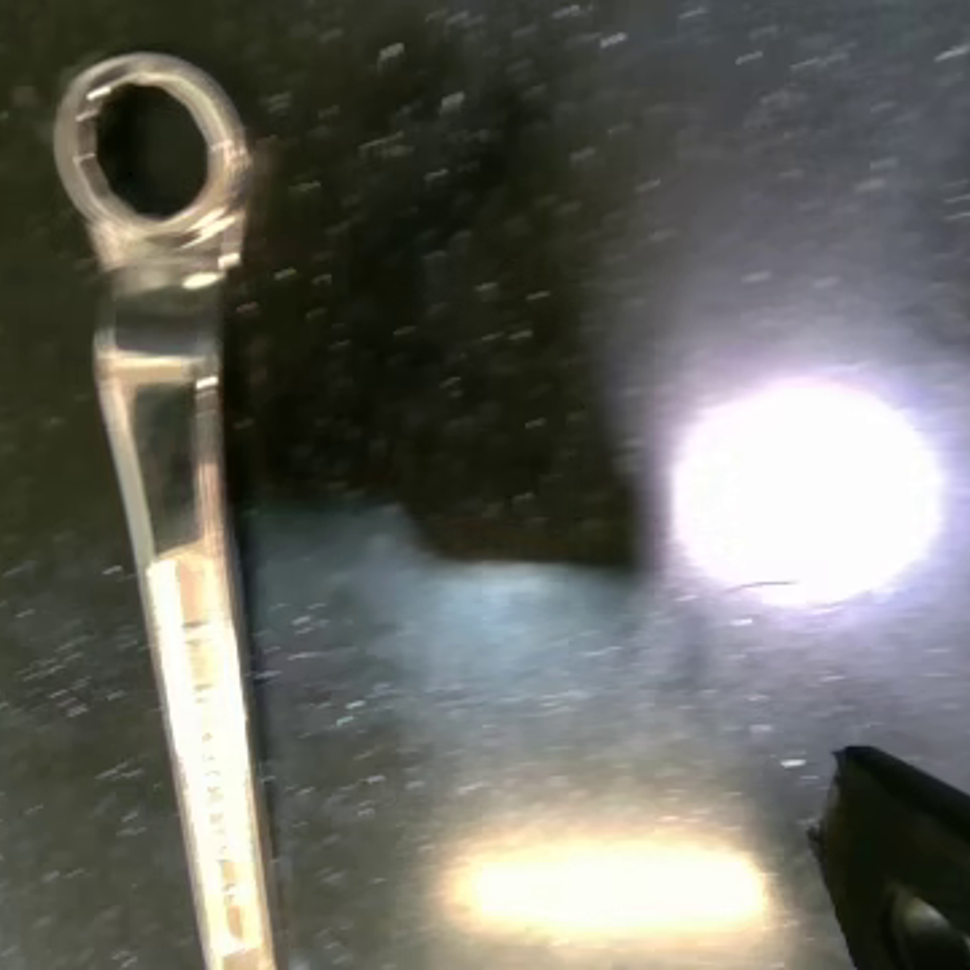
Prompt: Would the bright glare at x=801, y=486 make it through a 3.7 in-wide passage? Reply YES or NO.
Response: YES.

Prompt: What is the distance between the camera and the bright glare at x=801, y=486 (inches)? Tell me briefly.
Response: The range from the camera to the bright glare at x=801, y=486 is 4.9 in.

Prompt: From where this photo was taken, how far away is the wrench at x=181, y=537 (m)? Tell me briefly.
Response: The wrench at x=181, y=537 is at a depth of 0.129 m.

